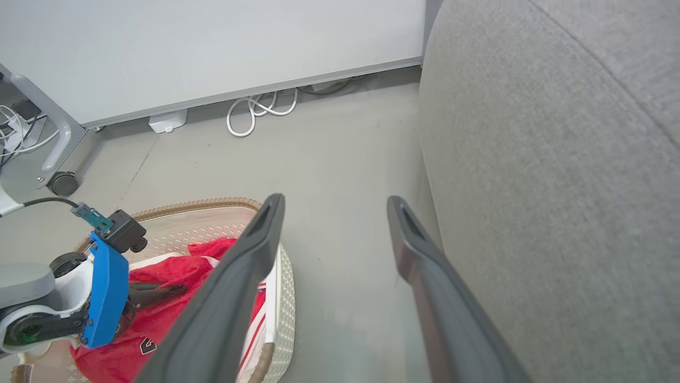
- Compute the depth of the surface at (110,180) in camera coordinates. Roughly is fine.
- 0.65 m
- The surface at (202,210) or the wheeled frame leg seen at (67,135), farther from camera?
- the wheeled frame leg seen at (67,135)
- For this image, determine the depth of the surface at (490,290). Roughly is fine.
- 0.17 m
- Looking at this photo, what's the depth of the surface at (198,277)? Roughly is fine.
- 0.35 m
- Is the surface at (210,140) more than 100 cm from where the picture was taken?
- no
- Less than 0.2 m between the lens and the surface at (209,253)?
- no
